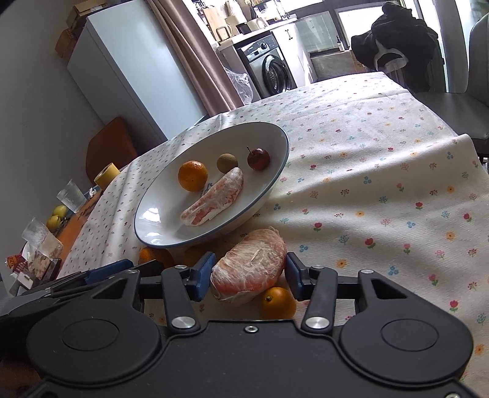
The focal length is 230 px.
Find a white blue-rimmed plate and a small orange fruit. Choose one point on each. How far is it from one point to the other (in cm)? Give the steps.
White blue-rimmed plate: pixel (158, 227), depth ~ 25.0 cm
Small orange fruit: pixel (192, 173), depth ~ 27.5 cm
Offset in the image plane ~ 7.4 cm
Depth offset = 27.5 - 25.0 = 2.5 cm
Straight-line distance = sqrt(offset in the image plane**2 + depth offset**2) = sqrt(7.4**2 + 2.5**2) = 7.8 cm
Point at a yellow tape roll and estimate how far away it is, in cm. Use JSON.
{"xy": [109, 173], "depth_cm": 55.0}
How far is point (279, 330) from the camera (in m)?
0.054
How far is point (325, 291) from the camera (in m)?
0.076
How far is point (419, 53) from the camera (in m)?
0.609
